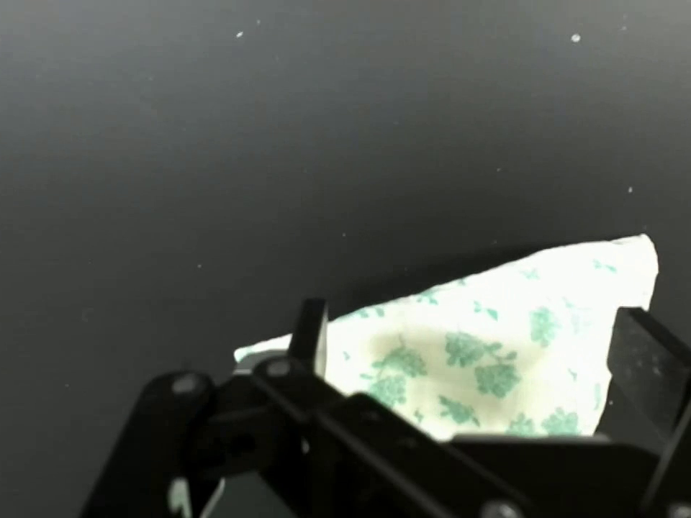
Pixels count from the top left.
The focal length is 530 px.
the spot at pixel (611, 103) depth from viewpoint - 7.4 inches
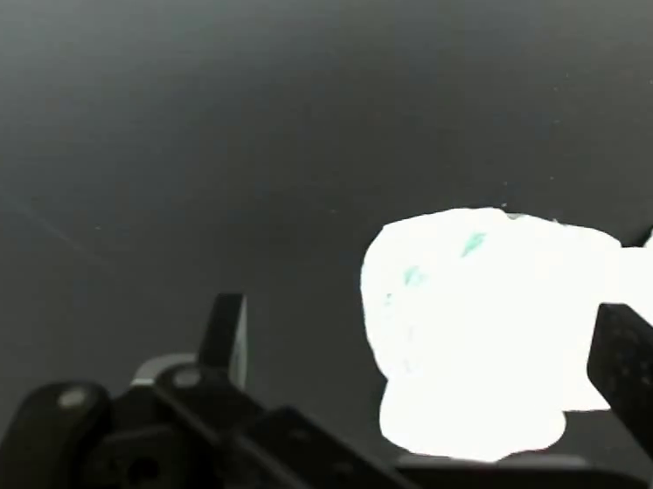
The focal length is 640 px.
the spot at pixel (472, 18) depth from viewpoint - 12.6 inches
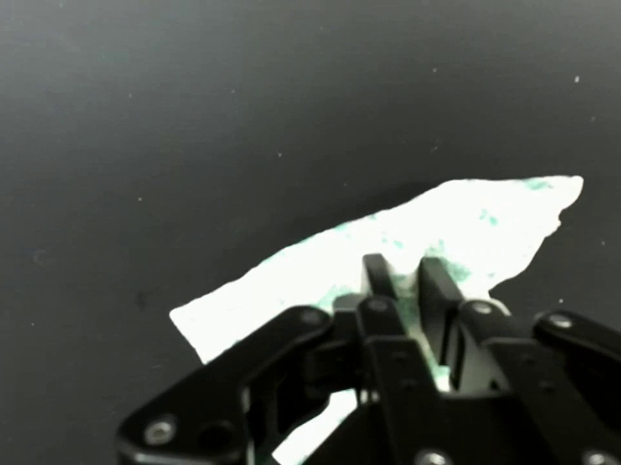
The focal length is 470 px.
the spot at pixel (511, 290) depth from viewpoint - 8.2 inches
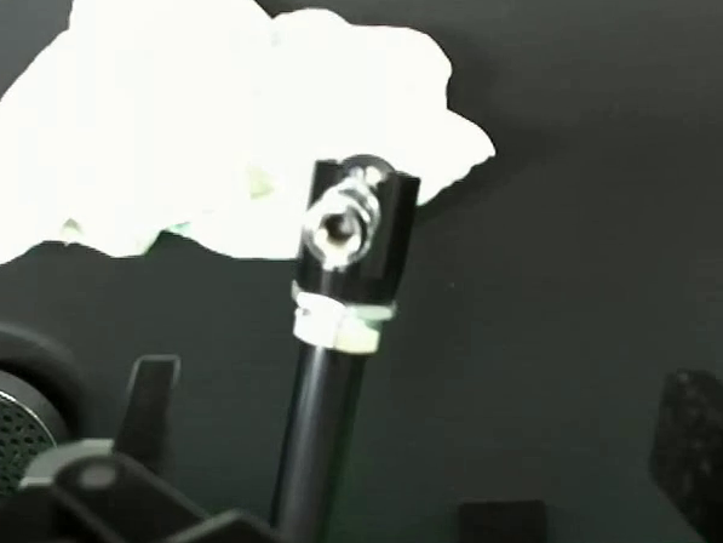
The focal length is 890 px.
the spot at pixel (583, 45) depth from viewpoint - 14.5 inches
